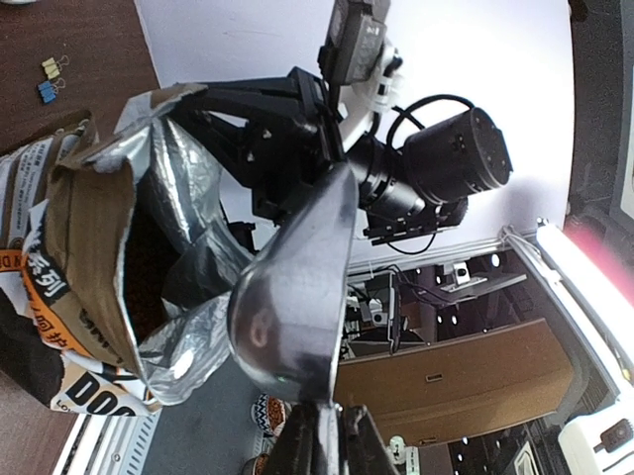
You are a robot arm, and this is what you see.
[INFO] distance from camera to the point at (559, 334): 260 centimeters
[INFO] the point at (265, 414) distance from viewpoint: 67 centimeters
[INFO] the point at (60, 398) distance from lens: 17 centimeters
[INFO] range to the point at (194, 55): 59 centimeters
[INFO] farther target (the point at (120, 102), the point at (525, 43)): the point at (525, 43)
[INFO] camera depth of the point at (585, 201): 215 centimeters
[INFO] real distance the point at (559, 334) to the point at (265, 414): 310 centimeters
